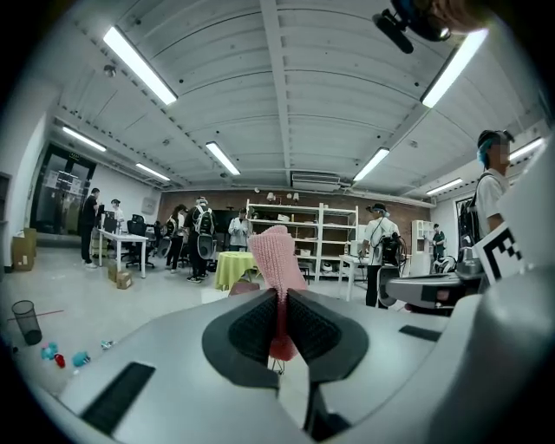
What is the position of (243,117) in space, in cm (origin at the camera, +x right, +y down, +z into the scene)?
(-58.6, -172.5, 173.7)

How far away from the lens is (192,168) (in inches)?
136.07

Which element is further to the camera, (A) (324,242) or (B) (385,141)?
(A) (324,242)

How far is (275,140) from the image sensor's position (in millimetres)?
2263

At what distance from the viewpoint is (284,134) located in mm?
1947

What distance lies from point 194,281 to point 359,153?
161.96 inches

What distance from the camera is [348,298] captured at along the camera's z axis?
1529mm

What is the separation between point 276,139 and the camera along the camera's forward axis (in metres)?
2.238

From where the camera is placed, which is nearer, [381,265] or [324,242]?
[381,265]

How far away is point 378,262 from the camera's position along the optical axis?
1311mm

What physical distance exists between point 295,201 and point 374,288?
2705 mm

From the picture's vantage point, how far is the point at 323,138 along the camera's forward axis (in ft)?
6.781

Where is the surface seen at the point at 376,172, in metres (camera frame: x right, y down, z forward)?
(2.429, -1.303, 2.721)

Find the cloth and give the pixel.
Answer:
[276,254]

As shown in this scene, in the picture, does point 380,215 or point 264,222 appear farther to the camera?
point 264,222

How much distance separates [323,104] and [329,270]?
3.269 metres

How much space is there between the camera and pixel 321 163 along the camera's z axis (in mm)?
2881

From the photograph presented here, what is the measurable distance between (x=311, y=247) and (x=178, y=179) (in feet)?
16.486
